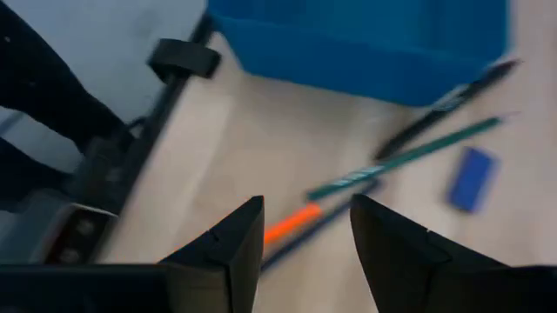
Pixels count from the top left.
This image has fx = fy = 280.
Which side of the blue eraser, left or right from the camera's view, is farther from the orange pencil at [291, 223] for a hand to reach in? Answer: right
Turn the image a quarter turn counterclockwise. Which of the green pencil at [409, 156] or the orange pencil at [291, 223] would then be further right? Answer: the orange pencil
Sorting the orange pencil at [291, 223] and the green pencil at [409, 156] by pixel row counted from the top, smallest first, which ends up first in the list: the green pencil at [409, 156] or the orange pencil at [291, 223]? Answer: the green pencil
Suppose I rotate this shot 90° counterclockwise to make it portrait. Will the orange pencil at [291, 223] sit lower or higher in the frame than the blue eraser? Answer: lower
